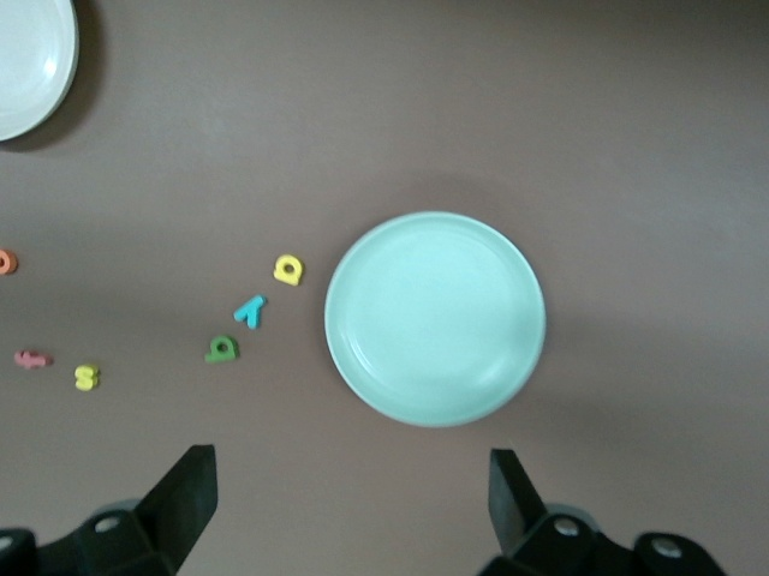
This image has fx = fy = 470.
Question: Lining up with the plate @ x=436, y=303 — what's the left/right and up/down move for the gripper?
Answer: Right by 60 mm; up by 15 mm

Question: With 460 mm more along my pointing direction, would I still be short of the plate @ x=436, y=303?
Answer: No

